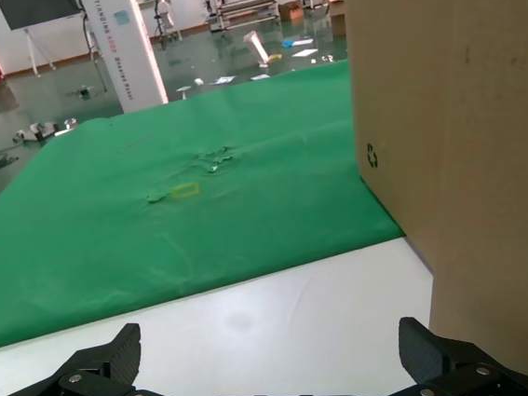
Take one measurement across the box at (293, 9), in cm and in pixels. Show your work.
Actual span ≈ 37.2 cm
Opposite edges: (279, 13), (302, 8)
Span in pixels = √((302 - 279)² + (13 - 8)²) = 24 px
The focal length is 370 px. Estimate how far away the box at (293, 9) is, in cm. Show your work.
Distance = focal length · actual span / span in pixels = 370 · 37.2 / 24 = 573.5 cm
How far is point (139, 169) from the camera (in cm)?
55.0
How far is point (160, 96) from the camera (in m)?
2.391
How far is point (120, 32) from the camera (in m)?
2.164
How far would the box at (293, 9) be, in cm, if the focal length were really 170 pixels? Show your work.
Distance = focal length · actual span / span in pixels = 170 · 37.2 / 24 = 263.5 cm
